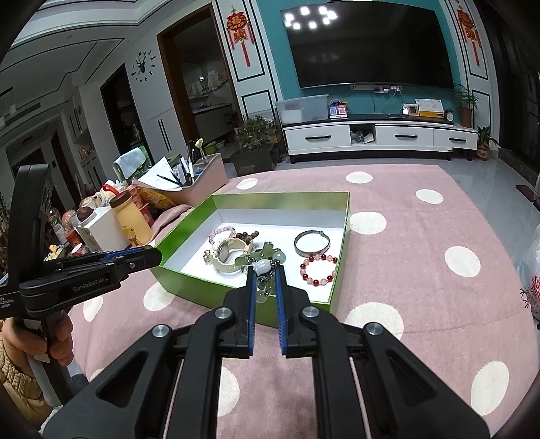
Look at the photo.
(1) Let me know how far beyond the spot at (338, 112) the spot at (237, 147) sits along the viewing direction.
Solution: 1.68 m
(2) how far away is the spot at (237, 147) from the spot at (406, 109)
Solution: 2.62 m
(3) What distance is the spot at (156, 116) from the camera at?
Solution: 2.39 m
